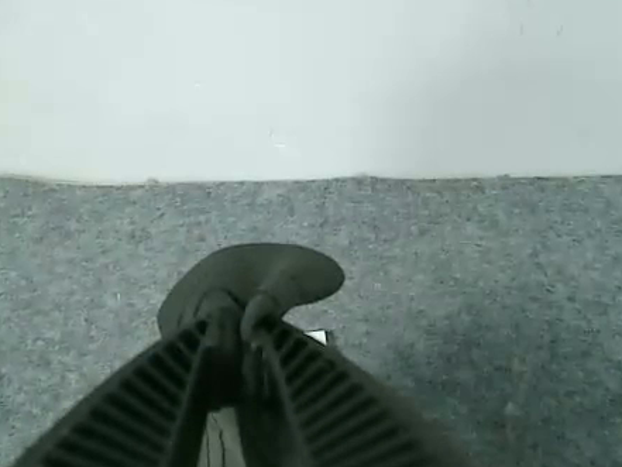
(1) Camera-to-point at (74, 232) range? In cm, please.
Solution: 52.8 cm
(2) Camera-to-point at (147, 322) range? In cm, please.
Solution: 46.2 cm
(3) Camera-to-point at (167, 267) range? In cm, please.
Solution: 49.1 cm
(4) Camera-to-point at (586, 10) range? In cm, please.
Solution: 38.5 cm
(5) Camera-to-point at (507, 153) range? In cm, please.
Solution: 48.0 cm
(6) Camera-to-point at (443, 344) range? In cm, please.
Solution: 42.0 cm
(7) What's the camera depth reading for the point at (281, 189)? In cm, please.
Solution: 52.2 cm
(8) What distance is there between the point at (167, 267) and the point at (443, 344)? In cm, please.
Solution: 21.5 cm
